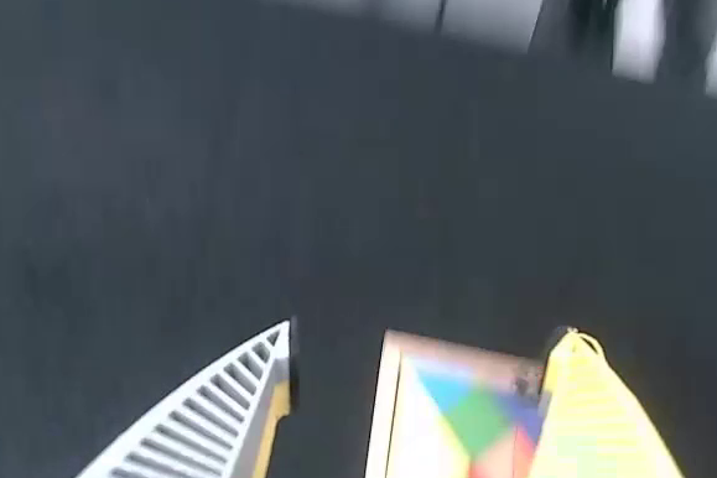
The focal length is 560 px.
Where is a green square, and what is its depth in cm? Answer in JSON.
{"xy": [478, 421], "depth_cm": 35.8}
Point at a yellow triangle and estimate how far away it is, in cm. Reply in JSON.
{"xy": [429, 462], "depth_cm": 34.7}
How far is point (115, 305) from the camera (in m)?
0.36
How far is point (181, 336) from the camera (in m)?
0.36
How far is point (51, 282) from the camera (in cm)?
36.3
